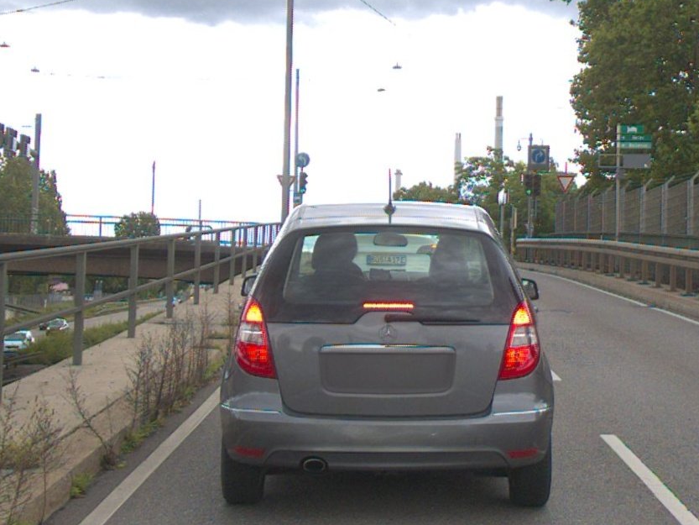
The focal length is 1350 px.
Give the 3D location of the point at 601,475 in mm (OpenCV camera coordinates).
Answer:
(1523, 1227, 8162)

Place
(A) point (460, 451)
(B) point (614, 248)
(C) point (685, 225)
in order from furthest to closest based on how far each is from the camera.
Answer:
(B) point (614, 248), (C) point (685, 225), (A) point (460, 451)

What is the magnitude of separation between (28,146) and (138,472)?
2803 inches

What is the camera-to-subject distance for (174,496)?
749cm

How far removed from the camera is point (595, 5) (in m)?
44.2

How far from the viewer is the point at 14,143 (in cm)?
7341

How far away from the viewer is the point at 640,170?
4016cm

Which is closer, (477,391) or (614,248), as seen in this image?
(477,391)

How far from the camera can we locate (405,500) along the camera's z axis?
22.5ft

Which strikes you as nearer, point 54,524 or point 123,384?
point 54,524

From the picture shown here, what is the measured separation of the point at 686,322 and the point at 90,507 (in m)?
13.9

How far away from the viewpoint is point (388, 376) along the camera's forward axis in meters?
6.78

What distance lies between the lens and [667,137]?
38.5 m

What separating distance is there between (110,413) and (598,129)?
3412 centimetres

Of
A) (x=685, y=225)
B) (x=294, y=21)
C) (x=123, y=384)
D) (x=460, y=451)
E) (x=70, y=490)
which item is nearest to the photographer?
(x=460, y=451)

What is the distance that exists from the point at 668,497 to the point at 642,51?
3035 cm

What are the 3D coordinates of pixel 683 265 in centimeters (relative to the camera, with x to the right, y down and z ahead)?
(613, 4, 2458)

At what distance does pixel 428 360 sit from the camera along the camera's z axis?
6797mm

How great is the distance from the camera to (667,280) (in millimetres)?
29165

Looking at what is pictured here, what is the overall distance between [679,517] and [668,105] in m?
32.2

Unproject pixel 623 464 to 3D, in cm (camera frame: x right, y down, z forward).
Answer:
(172, 121, 846)

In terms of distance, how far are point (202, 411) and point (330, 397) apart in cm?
395

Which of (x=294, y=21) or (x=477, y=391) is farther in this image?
(x=294, y=21)
